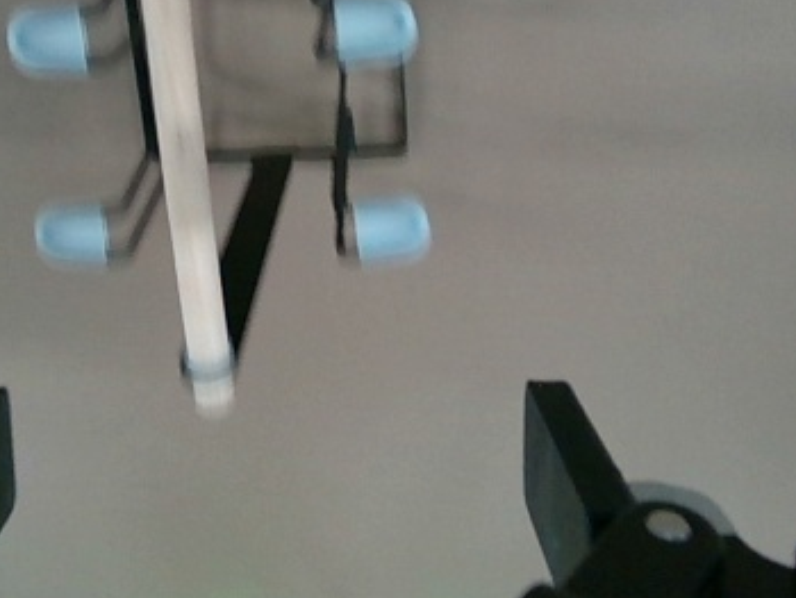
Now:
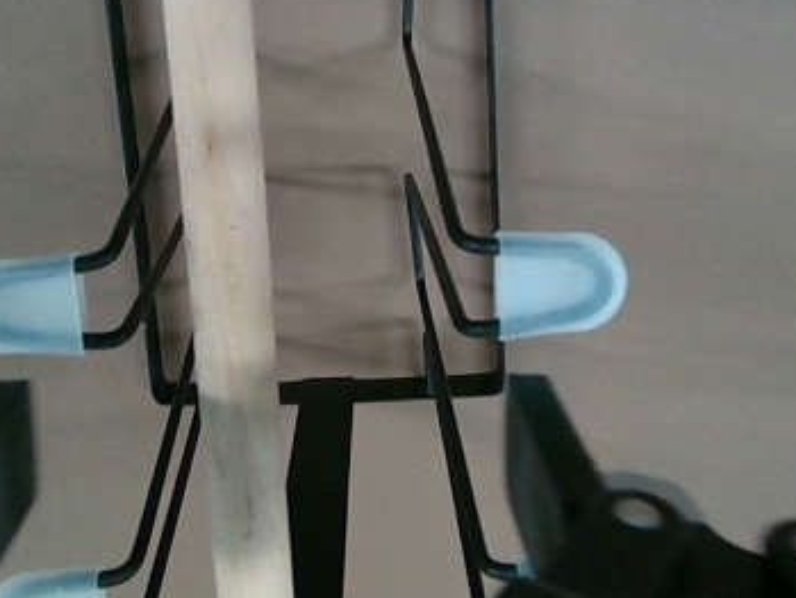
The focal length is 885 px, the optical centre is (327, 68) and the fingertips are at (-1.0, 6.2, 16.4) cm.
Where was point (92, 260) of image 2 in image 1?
[90, 10]
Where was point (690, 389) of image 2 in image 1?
[549, 155]
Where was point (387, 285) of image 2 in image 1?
[319, 75]
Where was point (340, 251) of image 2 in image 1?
[283, 49]
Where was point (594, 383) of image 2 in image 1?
[478, 149]
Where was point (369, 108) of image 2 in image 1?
out of view
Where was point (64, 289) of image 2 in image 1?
[73, 25]
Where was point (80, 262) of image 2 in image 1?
[83, 10]
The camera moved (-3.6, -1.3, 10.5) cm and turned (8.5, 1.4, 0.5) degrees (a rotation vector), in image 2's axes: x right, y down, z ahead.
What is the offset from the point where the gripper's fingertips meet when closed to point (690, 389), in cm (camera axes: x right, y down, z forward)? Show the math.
Match in image 1: (549, 155)
Lens distortion: small
Corrected for the turn = (549, 155) rotated by (-8.5, -1.4, -0.5) degrees = (533, 288)
Shift in x = 533 - 690 = -157 px
Pixels from centre = 533 - 327 = 206 px
Depth = (focal length * move right - pixels from centre * move ahead) / shift = (885 * (-3.6) - 206 * 10.5) / (-157) = (-3186 - 2163) / (-157) = -5349 / (-157) = 34.1 cm
Right of the camera: about 14.1 cm
Down from the camera: about 12.5 cm
Offset = (right, down, depth) - fingertips = (14.1, 12.5, 34.1) - (-1.0, 6.2, 16.4) = (15.1, 6.3, 17.7) cm
Between the fingers? no
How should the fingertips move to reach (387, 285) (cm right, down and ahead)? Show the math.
Match in image 1: (319, 75)
Lens distortion: small
Corrected for the turn = (319, 75) rotated by (-8.5, -1.4, -0.5) degrees = (298, 208)
Shift in x = 298 - 387 = -89 px
Pixels from centre = 298 - 327 = -29 px
Depth = (focal length * move right - pixels from centre * move ahead) / shift = (885 * (-3.6) - (-29) * 10.5) / (-89) = (-3186 - (-304.5)) / (-89) = -2881.5 / (-89) = 32.4 cm
Right of the camera = (x - centre x) * depth / focal length = (387 - 327) * 32.4 / 885 = 2.2 cm
Down from the camera = (y - centre y) * depth / focal length = (285 - 68) * 32.4 / 885 = 7.9 cm
Offset = (right, down, depth) - fingertips = (2.2, 7.9, 32.4) - (-1.0, 6.2, 16.4) = (3.2, 1.7, 16.0) cm
Between the fingers? no
